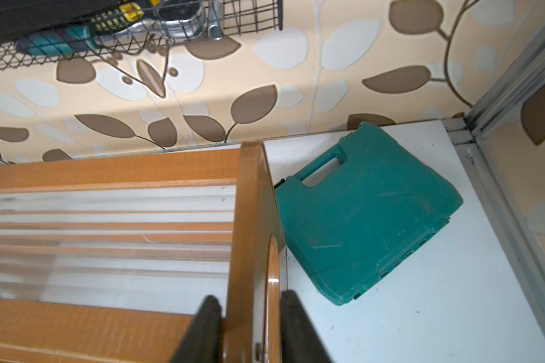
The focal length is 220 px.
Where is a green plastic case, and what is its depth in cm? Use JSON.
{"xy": [365, 209], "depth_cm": 33.8}
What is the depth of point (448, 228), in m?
0.357
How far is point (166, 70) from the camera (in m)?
0.363
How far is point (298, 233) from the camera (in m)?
0.343
